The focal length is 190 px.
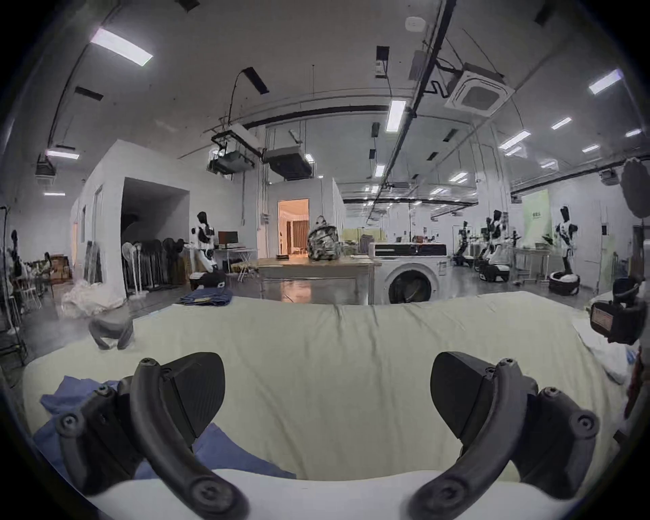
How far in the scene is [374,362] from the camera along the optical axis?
42.5 cm

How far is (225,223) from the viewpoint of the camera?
545.8cm

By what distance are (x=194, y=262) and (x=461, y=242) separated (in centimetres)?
833.3

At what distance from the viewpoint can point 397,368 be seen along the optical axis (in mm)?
390

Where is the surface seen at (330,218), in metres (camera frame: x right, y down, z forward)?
(0.182, -1.409, 6.402)

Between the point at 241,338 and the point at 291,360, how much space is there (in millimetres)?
198

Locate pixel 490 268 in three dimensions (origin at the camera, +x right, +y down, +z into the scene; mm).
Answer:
(3484, 169, 3102)

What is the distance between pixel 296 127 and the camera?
5834 millimetres

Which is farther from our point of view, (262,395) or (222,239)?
(222,239)

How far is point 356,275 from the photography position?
1.40 m

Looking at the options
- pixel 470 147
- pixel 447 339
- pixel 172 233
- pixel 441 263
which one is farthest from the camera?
pixel 470 147

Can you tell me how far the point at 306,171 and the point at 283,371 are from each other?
637.5 centimetres

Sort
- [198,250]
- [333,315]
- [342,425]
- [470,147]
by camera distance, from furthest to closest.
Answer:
[470,147], [198,250], [333,315], [342,425]

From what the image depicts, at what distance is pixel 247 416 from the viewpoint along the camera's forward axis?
0.25 m

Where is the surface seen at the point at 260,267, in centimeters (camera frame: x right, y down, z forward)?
(-42.6, 4.6, 123.5)

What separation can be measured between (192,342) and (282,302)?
0.51 meters

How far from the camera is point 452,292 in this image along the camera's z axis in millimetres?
3080

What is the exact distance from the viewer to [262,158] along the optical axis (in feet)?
16.83

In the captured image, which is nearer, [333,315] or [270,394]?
[270,394]

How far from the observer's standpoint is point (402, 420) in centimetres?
23.7

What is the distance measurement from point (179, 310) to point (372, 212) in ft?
26.08

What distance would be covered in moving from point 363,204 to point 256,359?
814.2 centimetres

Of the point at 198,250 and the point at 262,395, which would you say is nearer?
the point at 262,395
